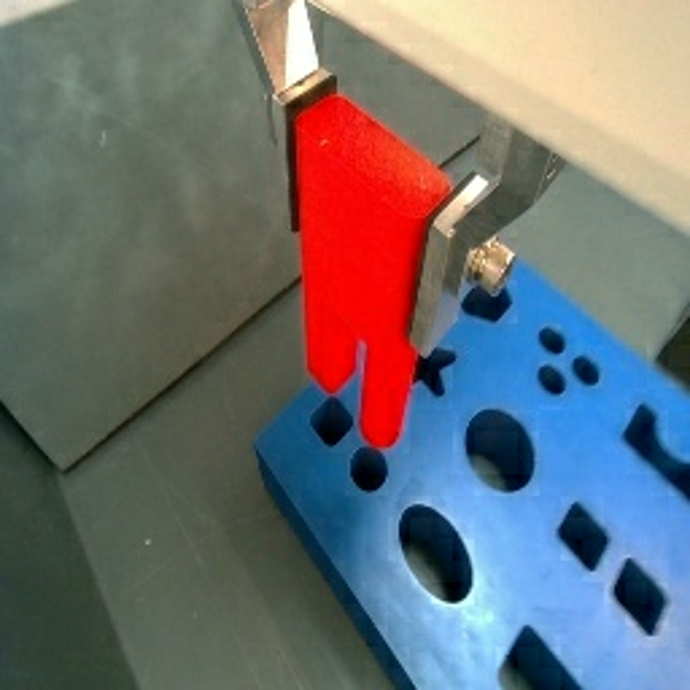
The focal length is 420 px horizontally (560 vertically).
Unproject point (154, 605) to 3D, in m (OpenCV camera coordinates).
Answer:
(-0.116, 0.123, 0.268)

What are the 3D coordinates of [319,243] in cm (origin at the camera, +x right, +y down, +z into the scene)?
(-0.6, -2.7, 14.7)

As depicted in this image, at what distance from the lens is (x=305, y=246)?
0.508ft

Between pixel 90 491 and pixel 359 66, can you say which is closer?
pixel 90 491

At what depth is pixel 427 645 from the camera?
214mm

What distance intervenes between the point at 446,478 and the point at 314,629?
108mm

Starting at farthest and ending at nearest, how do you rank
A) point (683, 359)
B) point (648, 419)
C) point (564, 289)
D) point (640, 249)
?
1. point (640, 249)
2. point (564, 289)
3. point (683, 359)
4. point (648, 419)

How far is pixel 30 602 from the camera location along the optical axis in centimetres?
21.2

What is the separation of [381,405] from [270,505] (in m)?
0.16

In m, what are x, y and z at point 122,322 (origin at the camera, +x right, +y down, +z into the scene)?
(-0.160, -0.015, 0.314)

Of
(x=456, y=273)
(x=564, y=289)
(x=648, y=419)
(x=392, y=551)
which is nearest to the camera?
(x=456, y=273)

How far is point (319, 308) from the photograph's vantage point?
16.8 cm

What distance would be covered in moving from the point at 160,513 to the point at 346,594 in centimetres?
14.1

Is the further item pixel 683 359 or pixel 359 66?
pixel 359 66

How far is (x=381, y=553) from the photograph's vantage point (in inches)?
9.22

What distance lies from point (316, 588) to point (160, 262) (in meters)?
0.21

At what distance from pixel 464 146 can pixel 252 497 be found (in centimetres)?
37.6

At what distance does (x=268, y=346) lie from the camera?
0.36 m

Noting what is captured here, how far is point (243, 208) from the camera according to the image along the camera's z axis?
0.36 meters

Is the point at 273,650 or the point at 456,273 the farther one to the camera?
the point at 273,650

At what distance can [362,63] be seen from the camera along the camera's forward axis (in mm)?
403

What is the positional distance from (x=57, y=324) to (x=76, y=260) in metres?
0.04

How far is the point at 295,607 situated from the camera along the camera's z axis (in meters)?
0.27
